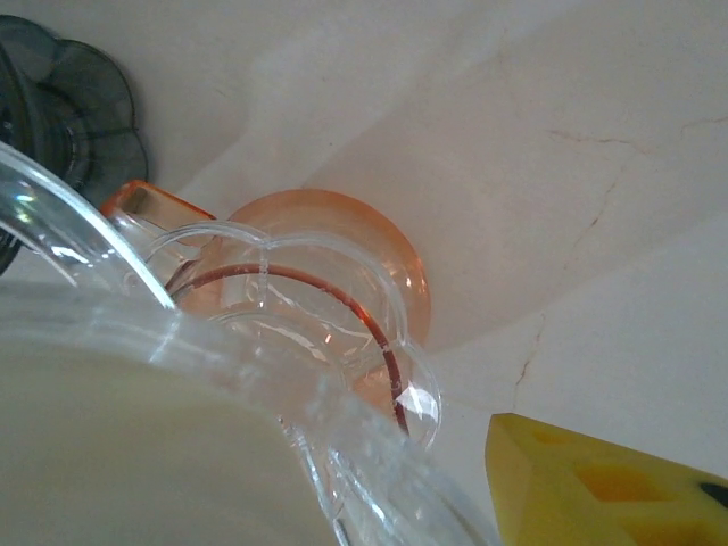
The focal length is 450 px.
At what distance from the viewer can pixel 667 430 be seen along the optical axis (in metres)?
0.218

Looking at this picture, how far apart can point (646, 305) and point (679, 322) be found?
1.8 centimetres

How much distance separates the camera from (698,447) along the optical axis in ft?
0.719

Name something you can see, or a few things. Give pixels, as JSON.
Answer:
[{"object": "filter", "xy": [114, 455]}]

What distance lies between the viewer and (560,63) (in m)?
0.181

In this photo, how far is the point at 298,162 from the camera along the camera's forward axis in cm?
19.5

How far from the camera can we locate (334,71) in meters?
0.186

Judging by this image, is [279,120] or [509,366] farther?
[509,366]

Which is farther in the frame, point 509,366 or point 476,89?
point 509,366

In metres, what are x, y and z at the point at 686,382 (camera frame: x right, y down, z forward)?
(0.155, 0.052, 0.212)

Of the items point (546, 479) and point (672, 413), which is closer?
point (546, 479)

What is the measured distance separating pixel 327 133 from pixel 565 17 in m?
0.107

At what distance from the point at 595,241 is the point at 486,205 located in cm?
5.2

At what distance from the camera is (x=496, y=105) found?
18.6 cm

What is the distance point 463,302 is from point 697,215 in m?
0.108

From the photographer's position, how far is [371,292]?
0.639 feet

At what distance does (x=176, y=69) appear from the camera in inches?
7.42

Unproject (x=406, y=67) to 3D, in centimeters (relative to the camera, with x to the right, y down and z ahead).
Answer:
(1.9, -8.5, 18.4)
